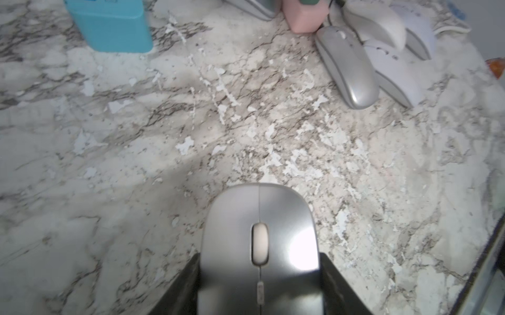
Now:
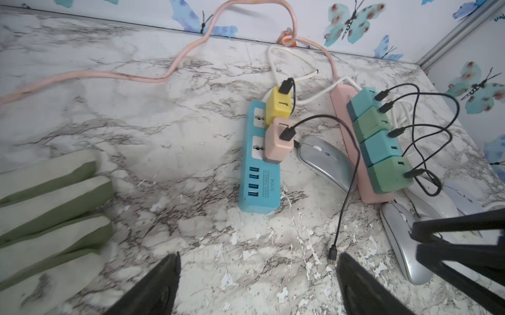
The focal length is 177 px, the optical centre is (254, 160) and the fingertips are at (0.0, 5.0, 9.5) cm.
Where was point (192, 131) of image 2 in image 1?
out of view
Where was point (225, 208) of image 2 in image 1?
[62, 49]
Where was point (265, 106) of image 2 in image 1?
out of view
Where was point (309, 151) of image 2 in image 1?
out of view
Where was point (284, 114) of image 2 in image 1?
out of view
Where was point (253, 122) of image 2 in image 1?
out of view
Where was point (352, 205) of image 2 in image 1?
[279, 37]
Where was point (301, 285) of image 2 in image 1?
[212, 131]
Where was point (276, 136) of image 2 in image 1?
out of view
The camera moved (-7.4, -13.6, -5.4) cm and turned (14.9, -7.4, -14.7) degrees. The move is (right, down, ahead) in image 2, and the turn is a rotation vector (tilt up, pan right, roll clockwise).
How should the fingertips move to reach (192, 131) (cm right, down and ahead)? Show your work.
Same point in image 1: out of view, so can't triangulate
Depth ≈ 26.6 cm
Right of the camera ≈ -9.3 cm
Down from the camera ≈ -4.0 cm
From the fingertips = (right, down, depth) - fingertips = (-9.3, -4.0, 26.6) - (0.0, 5.0, 9.5) = (-9.3, -9.0, 17.1) cm
Between the fingers? no
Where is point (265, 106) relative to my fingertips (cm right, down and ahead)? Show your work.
Same point in image 1: out of view, so can't triangulate
Depth ≈ 25.6 cm
Right of the camera ≈ 1.5 cm
Down from the camera ≈ -7.3 cm
From the fingertips = (right, down, depth) - fingertips = (1.5, -7.3, 25.6) - (0.0, 5.0, 9.5) = (1.5, -12.3, 16.1) cm
Between the fingers? no
